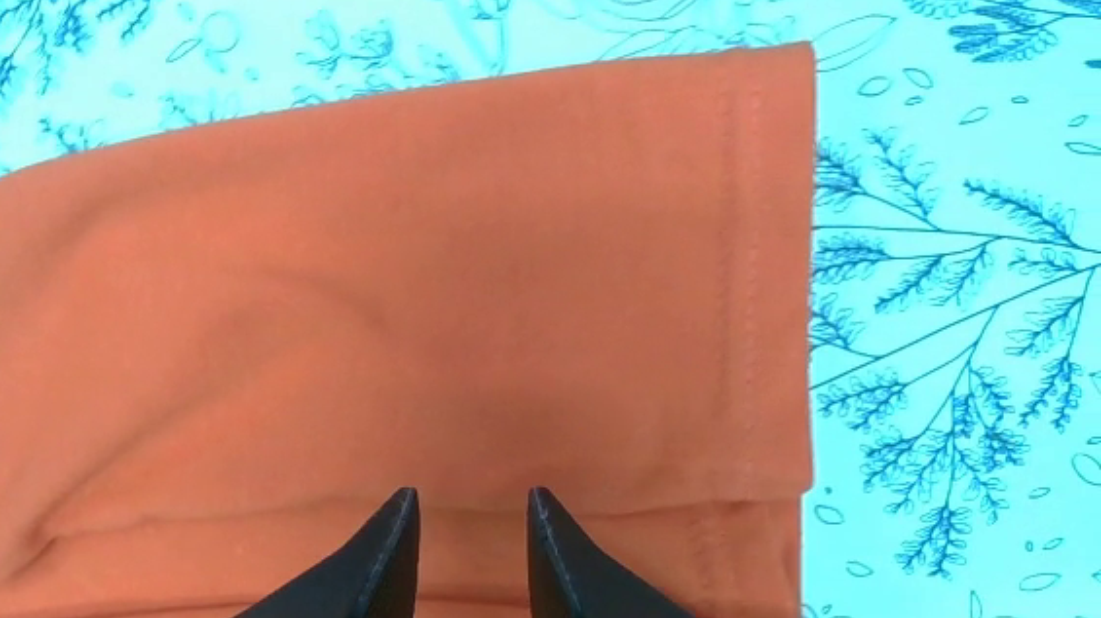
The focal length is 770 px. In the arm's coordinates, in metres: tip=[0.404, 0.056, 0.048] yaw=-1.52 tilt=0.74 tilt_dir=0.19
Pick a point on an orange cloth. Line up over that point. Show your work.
Orange cloth: pixel (154, 361)
Going straight down, the gripper lands at: (491, 468)
Gap right in the image ≈ -0.083 m
Gap up in the image ≈ 0.025 m
Image right, in the arm's axes = (cos(yaw), sin(yaw)) = (cos(-1.52), sin(-1.52)) = (0.051, -0.999)
Image up, in the arm's axes = (-sin(yaw), cos(yaw)) = (0.999, 0.051)
Move = gap right · image right + gap up · image up = -0.083 · (0.051, -0.999) + 0.025 · (0.999, 0.051) = (0.021, 0.084) m
Goal = tip + move = (0.404, 0.056) + (0.021, 0.084) = (0.425, 0.140) m
Distance to move = √(0.021² + 0.084²) = 0.087 m
Lined up to begin with (within 0.02 m)? 0.087 ≥ 0.02, so no
